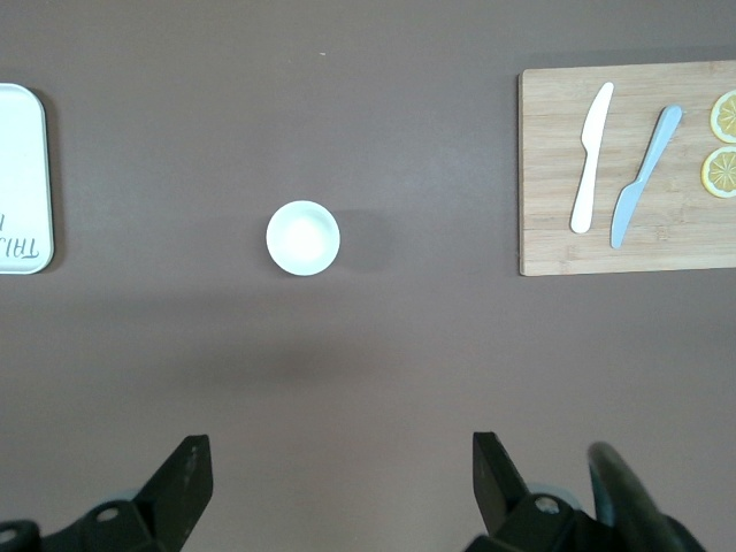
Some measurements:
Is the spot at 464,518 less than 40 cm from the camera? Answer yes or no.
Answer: No.
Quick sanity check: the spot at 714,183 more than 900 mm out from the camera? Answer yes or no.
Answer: No.
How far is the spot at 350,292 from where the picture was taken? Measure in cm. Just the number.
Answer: 54.6
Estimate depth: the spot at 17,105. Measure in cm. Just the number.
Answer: 51.5
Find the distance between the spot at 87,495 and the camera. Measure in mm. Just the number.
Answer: 575
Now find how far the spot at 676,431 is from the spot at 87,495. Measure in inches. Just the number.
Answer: 30.2
